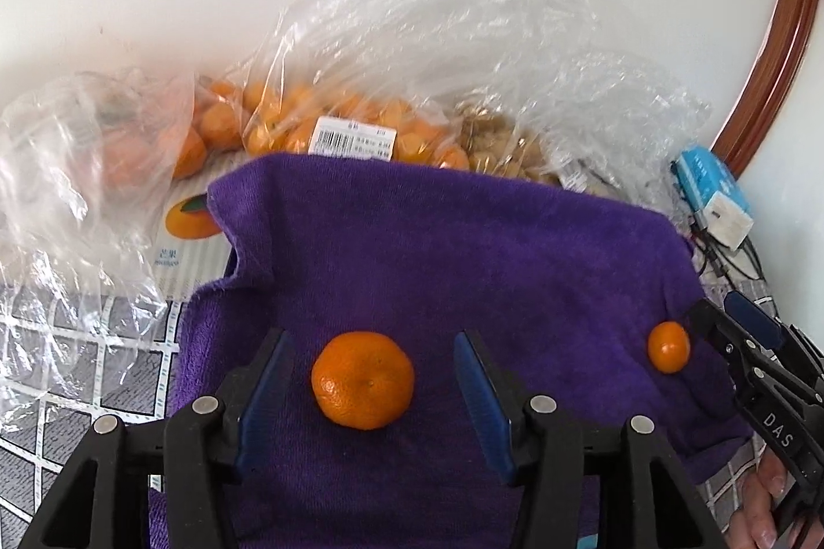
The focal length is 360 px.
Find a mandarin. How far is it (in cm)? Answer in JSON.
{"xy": [363, 380], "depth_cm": 12.7}
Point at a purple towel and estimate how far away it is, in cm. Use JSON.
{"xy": [438, 248], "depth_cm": 21.4}
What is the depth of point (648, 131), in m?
0.270
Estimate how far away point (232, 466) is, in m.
0.057
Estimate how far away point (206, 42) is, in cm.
24.9
